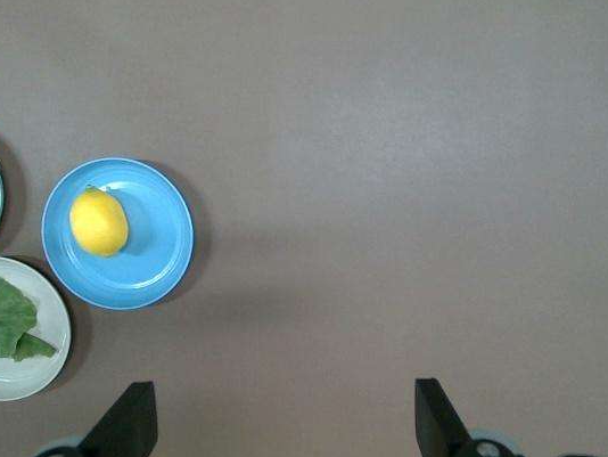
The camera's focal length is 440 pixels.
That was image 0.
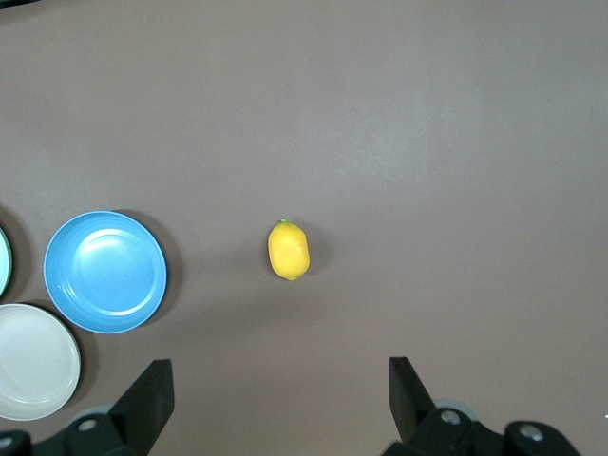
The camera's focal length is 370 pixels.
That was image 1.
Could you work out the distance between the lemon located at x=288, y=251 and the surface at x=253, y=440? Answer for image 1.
14 inches.
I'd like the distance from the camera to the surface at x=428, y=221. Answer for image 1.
23 inches.
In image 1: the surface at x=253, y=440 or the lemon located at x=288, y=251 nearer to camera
The lemon located at x=288, y=251.
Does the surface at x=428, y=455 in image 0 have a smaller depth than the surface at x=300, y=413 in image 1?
Yes.
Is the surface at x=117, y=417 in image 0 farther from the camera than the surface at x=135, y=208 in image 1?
No.
